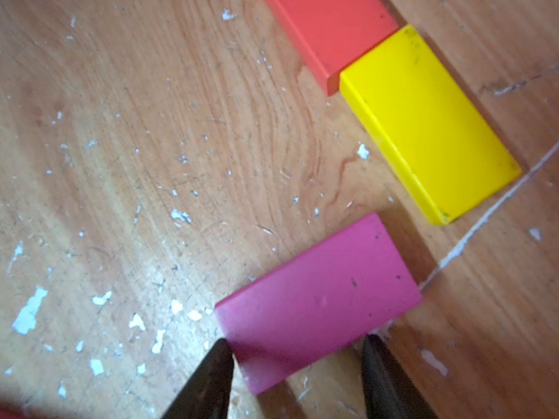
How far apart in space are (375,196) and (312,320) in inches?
1.87

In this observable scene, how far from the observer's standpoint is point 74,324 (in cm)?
12.8

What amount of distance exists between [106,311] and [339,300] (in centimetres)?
9.8

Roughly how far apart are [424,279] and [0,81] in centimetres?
21.5

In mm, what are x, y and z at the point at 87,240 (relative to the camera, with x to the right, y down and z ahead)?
(-83, 12, 130)

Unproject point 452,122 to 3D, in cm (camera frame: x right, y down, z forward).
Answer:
(5.7, -2.6, 8.7)

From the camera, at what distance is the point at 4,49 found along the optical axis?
0.493 ft

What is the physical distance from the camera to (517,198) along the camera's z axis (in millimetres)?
94

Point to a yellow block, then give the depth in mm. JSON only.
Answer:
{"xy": [423, 121], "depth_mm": 89}

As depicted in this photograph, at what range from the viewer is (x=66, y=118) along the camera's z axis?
0.454 feet

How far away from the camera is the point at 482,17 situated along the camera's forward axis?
0.333 ft

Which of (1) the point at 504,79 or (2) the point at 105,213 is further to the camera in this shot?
(2) the point at 105,213

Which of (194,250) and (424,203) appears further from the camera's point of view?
(194,250)

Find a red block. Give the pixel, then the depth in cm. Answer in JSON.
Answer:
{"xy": [318, 6], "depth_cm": 10.1}

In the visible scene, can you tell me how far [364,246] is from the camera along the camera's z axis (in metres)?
0.089

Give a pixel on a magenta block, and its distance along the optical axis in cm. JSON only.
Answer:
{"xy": [318, 299], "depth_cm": 9.0}

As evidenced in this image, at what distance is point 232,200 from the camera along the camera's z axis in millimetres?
117

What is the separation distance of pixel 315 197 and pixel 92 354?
10.9 cm

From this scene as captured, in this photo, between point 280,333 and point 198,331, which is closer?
point 280,333

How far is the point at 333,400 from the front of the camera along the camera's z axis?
0.339ft
